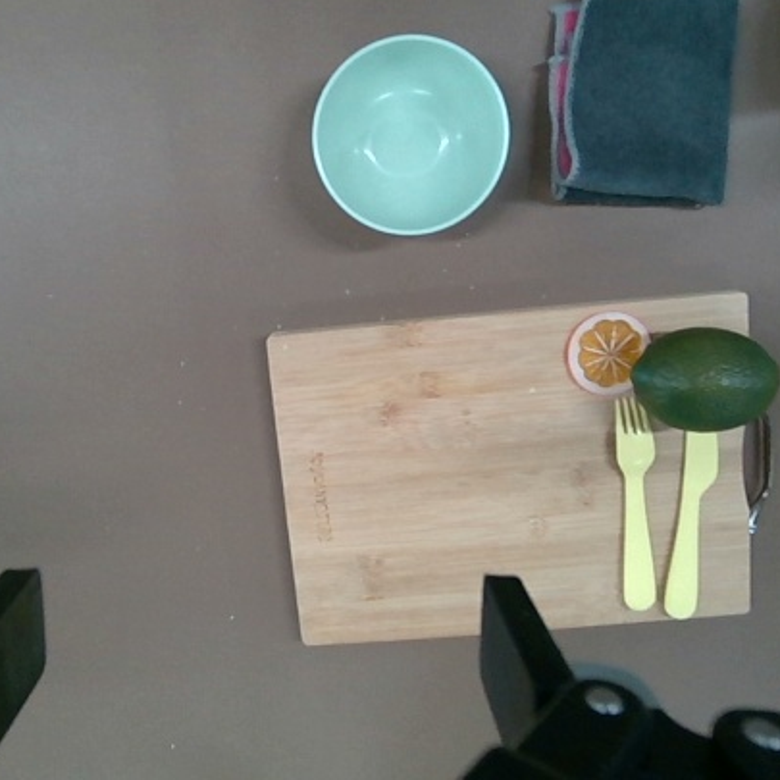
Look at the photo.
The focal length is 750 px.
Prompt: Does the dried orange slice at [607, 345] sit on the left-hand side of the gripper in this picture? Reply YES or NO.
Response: NO.

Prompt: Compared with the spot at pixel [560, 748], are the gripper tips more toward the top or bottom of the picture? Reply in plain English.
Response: The gripper tips are closer to the top edge than the spot at pixel [560, 748].

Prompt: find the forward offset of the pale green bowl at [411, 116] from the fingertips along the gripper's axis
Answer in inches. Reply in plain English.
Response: For the fingertips to be even with the pale green bowl at [411, 116], the arm must advance 13.7 inches.

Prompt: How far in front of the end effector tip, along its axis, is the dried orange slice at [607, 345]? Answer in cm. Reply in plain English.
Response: The fingertips would draw even with the dried orange slice at [607, 345] after a forward move of 34.0 centimetres.

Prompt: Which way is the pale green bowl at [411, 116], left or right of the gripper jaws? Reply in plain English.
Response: The side of the gripper that the pale green bowl at [411, 116] is on is the right.

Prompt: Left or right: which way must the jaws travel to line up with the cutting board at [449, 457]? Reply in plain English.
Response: In this image, the cutting board at [449, 457] sits on the gripper's right.

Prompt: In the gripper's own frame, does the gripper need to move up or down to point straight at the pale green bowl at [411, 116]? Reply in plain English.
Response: For pointing at the pale green bowl at [411, 116], the required vertical shift in the gripper's own frame is up.

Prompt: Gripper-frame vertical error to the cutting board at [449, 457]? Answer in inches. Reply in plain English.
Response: For the arm to point straight at the cutting board at [449, 457], its up/down shift in the gripper frame is 3.1 inches down.

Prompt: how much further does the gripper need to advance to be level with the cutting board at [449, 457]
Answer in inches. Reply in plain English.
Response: Projected onto the approach axis, the distance from the fingertips to the cutting board at [449, 457] comes to 14.0 inches.

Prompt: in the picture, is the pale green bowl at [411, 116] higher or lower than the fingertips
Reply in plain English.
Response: In the picture, the pale green bowl at [411, 116] appears higher than the fingertips.

